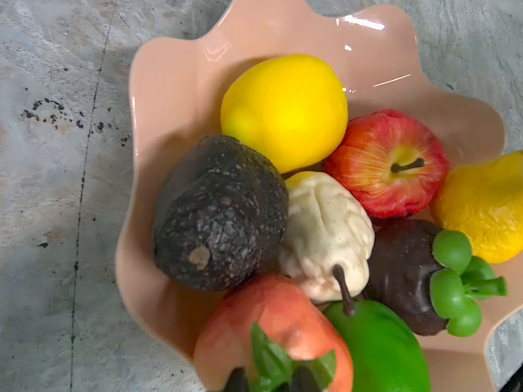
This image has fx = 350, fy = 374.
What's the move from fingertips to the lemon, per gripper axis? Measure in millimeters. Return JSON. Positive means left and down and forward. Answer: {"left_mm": -10, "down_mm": -37, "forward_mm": 109}
